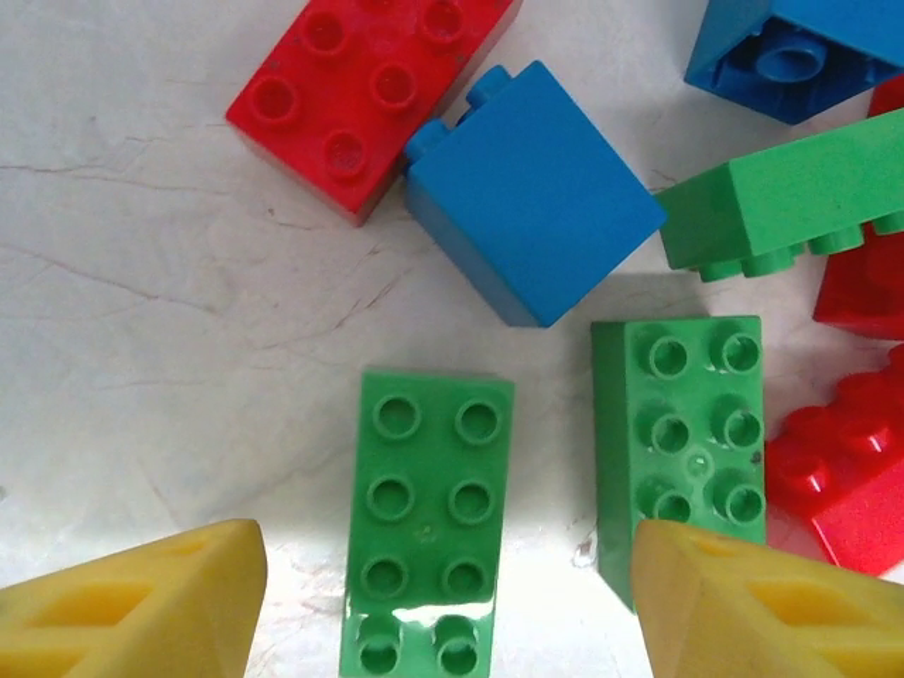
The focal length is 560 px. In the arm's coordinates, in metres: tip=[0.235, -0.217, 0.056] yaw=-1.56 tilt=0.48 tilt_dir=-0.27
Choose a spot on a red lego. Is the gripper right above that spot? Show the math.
Red lego: pixel (359, 71)
Where the gripper would land: (434, 517)
Gap right in the picture ≈ -0.015 m
Gap up in the picture ≈ 0.088 m
Picture right, in the arm's axes = (cos(yaw), sin(yaw)) = (cos(-1.56), sin(-1.56)) = (0.011, -1.000)
Picture up, in the arm's axes = (-sin(yaw), cos(yaw)) = (1.000, 0.011)
Move = gap right × picture right + gap up × picture up = -0.015 × (0.011, -1.000) + 0.088 × (1.000, 0.011) = (0.088, 0.016) m
Target = tip + move = (0.235, -0.217) + (0.088, 0.016) = (0.323, -0.201) m
Distance to move = √(0.088² + 0.016²) = 0.089 m
Lined up (within 0.02 m)? 0.089 ≥ 0.02, so no
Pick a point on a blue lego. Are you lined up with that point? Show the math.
Blue lego: pixel (523, 191)
Where the gripper would land: (434, 517)
Gap right in the picture ≈ 0.015 m
Gap up in the picture ≈ 0.062 m
Picture right, in the arm's axes = (cos(yaw), sin(yaw)) = (cos(-1.56), sin(-1.56)) = (0.011, -1.000)
Picture up, in the arm's axes = (-sin(yaw), cos(yaw)) = (1.000, 0.011)
Move = gap right × picture right + gap up × picture up = 0.015 × (0.011, -1.000) + 0.062 × (1.000, 0.011) = (0.062, -0.014) m
Target = tip + move = (0.235, -0.217) + (0.062, -0.014) = (0.297, -0.231) m
Distance to move = √(0.062² + (-0.014)²) = 0.064 m
Lined up (within 0.02 m)? 0.064 ≥ 0.02, so no
